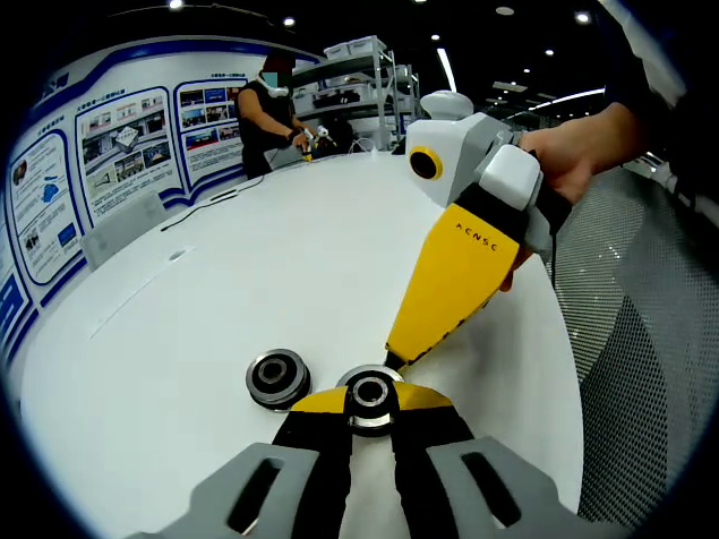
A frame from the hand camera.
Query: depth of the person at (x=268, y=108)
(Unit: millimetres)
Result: 1141
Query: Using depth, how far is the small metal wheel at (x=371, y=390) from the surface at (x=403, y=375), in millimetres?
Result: 33
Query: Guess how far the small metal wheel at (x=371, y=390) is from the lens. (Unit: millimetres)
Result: 121
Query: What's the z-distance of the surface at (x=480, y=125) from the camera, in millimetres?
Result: 118
